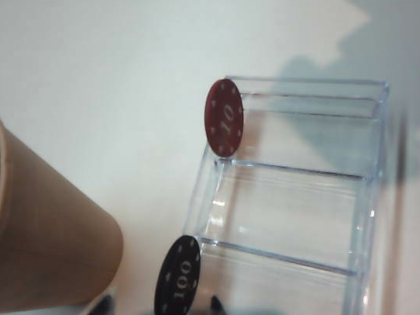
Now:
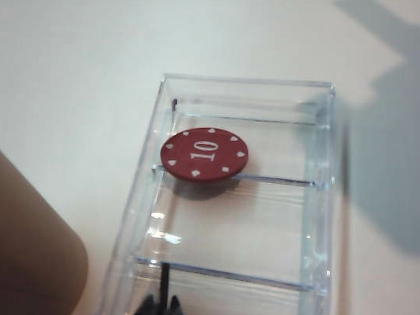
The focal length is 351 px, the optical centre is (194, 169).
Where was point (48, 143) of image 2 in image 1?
[86, 145]
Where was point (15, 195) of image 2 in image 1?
[56, 192]
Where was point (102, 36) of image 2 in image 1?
[122, 45]
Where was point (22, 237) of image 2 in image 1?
[64, 222]
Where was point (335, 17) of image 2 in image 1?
out of view
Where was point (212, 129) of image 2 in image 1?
moved
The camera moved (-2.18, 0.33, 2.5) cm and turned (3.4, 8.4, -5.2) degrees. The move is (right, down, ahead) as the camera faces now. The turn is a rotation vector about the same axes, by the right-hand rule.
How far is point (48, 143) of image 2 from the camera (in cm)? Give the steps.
In image 1: (86, 145)
Lens distortion: small
Corrected for the turn = (86, 145) rotated by (-3.4, -8.4, 5.2) degrees = (29, 152)
Shift in x = 29 - 48 = -19 px
Pixels from centre = 29 - 194 = -165 px
Depth = (focal length · move right - pixels from centre · move ahead) / shift = (351 · (-2.18) - (-165) · 2.5) / (-19) = (-765.18 - (-412.5)) / (-19) = -352.68 / (-19) = 18.6 cm
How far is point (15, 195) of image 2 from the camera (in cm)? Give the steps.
In image 1: (56, 192)
Lens distortion: small
Corrected for the turn = (56, 192) rotated by (-3.4, -8.4, 5.2) degrees = (-11, 199)
Shift in x = -11 - 15 = -26 px
Pixels from centre = -11 - 194 = -205 px
Depth = (focal length · move right - pixels from centre · move ahead) / shift = (351 · (-2.18) - (-205) · 2.5) / (-26) = (-765.18 - (-512.5)) / (-26) = -252.68 / (-26) = 9.7 cm
